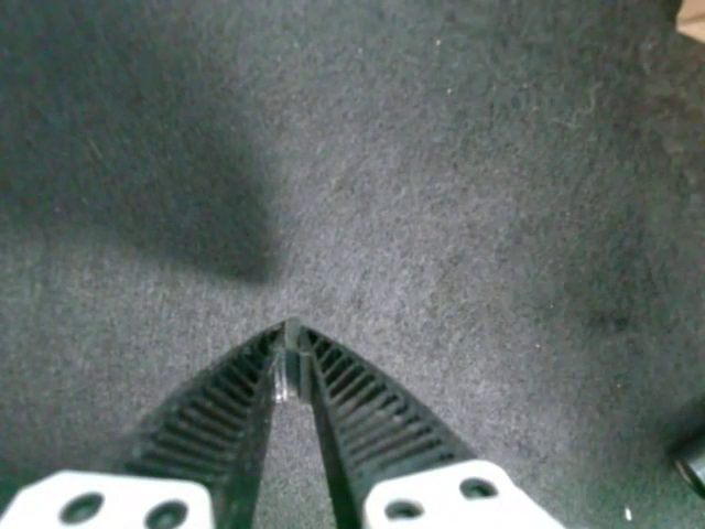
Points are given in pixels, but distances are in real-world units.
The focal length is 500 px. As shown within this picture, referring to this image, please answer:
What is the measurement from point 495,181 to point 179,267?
8.5 cm

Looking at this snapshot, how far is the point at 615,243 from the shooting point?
134 mm

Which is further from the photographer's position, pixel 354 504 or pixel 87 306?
pixel 87 306

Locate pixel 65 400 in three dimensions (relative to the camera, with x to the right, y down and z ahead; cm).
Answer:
(-7.6, 4.0, 13.9)

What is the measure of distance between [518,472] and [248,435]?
95 mm

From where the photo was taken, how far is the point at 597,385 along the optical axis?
14.4 cm

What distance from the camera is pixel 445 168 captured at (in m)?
0.13

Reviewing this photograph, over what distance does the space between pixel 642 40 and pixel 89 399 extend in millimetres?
175

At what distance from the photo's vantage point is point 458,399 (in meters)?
0.14

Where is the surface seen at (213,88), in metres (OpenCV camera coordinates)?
(-0.031, -0.041, 0.122)

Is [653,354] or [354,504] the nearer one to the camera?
[354,504]

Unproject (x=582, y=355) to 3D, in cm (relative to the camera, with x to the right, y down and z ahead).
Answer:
(6.8, 2.8, 14.1)

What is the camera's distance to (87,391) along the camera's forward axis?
0.14 metres

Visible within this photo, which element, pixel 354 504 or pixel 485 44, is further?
pixel 485 44

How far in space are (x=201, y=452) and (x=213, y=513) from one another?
0.01 m

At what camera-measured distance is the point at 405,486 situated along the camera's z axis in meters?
0.07

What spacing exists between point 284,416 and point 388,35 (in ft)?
0.35

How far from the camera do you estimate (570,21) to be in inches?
4.82

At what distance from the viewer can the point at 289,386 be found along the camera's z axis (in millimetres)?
119

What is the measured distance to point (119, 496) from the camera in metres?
0.07

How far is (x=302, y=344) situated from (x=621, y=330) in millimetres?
91
